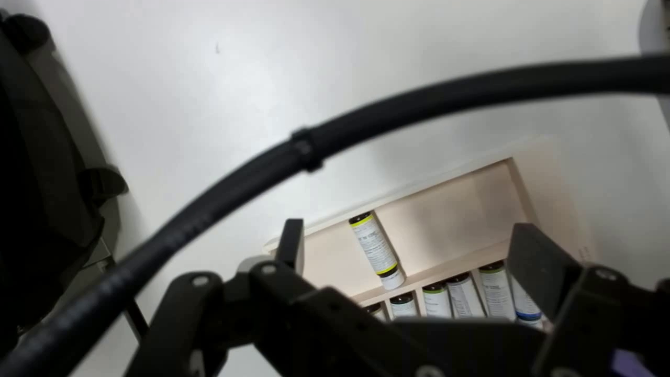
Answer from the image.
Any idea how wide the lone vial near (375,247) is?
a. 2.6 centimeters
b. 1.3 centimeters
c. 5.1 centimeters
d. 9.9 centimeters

a

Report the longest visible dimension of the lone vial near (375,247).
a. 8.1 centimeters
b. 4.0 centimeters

a

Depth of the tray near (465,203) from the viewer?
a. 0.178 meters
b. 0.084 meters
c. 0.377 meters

c

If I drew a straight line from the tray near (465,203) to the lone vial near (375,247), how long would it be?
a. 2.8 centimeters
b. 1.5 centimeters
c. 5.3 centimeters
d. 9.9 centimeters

d

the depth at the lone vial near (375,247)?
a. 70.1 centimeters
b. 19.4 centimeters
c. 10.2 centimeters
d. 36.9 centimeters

d

